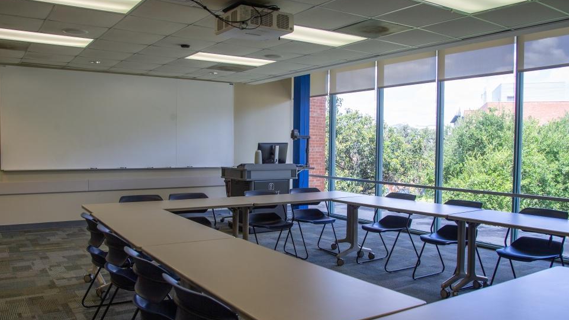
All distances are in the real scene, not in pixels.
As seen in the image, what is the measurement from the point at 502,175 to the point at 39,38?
20.4 ft

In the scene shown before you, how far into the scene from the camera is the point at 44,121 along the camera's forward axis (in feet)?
25.6

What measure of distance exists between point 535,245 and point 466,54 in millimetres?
3218

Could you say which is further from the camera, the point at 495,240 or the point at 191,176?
the point at 191,176

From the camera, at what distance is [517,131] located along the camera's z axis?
20.2 ft

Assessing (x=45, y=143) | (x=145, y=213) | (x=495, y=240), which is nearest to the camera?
(x=145, y=213)

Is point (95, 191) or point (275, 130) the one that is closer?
point (95, 191)

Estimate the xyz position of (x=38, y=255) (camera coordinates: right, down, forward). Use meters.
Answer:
(-3.09, 1.20, 5.99)

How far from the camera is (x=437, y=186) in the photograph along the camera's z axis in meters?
6.84

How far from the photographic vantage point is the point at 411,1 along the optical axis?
415cm

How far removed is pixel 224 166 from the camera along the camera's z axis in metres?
9.23

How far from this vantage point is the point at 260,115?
9.96 m

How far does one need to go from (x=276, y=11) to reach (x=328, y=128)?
5476 millimetres

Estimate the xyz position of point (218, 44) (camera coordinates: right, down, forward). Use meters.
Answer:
(-0.83, -1.45, 6.04)

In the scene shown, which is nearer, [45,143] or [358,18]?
[358,18]

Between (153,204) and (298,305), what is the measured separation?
3.53 m

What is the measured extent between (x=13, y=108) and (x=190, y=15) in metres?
4.47

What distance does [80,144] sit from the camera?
8125 millimetres

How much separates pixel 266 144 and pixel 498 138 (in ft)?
12.1

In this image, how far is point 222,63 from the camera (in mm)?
7471

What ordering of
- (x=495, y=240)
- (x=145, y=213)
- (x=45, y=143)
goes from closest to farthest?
(x=145, y=213), (x=495, y=240), (x=45, y=143)

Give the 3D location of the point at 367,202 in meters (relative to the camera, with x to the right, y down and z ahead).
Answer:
(0.98, 0.50, 5.49)

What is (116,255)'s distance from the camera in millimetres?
3470
